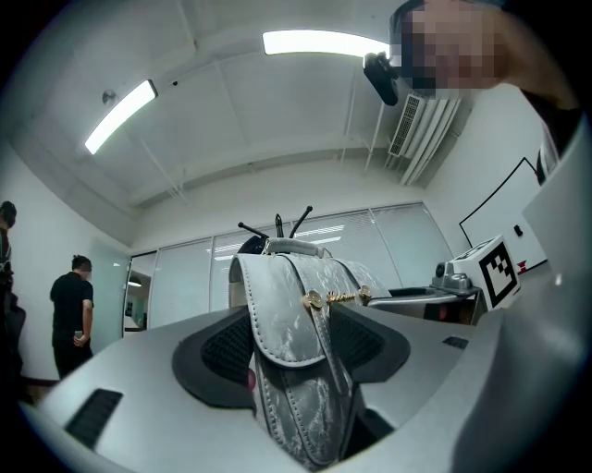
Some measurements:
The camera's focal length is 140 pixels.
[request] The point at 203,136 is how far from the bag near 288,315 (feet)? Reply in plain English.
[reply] Estimated: 8.4 feet.
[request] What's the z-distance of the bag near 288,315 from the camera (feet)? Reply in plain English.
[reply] 0.3 feet, roughly.
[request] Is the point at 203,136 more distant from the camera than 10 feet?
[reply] no
